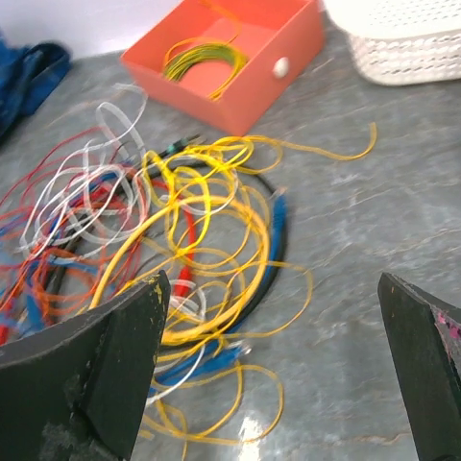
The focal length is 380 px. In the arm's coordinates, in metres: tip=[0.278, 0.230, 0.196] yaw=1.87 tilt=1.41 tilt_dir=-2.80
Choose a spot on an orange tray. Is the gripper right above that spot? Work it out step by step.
Orange tray: at (287, 28)
Going straight down, the gripper lands at: (333, 370)
Error right in the image: about -0.013 m
Error up in the image: about 0.357 m
Image right, in the arm's axes = (cos(yaw), sin(yaw)) = (cos(1.87), sin(1.87)) = (-0.295, 0.956)
Image up, in the arm's axes = (-sin(yaw), cos(yaw)) = (-0.956, -0.295)
Move = error right * image right + error up * image up = -0.013 * (-0.295, 0.956) + 0.357 * (-0.956, -0.295) = (-0.337, -0.118) m
Goal = tip + move = (0.278, 0.230) + (-0.337, -0.118) = (-0.059, 0.112) m
Length of the move = sqrt((-0.337)^2 + (-0.118)^2) = 0.357 m
Lined up (within 0.02 m)? 0.357 >= 0.02, so no
